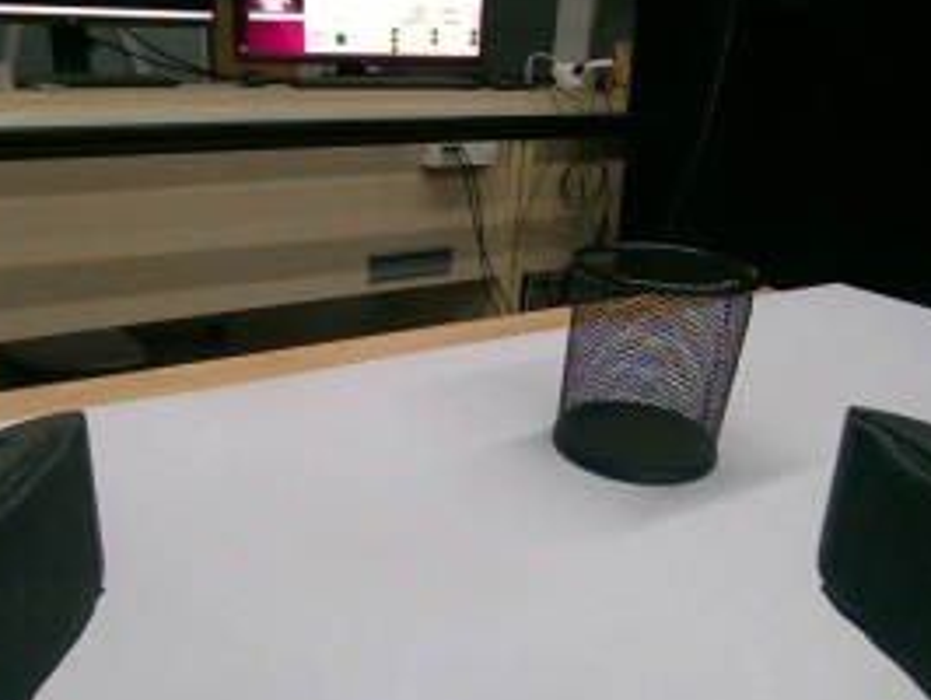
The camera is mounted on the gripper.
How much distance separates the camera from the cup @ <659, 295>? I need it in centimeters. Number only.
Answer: 32.3
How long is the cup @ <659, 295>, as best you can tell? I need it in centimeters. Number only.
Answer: 12.2
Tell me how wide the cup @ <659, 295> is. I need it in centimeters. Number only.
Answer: 7.5
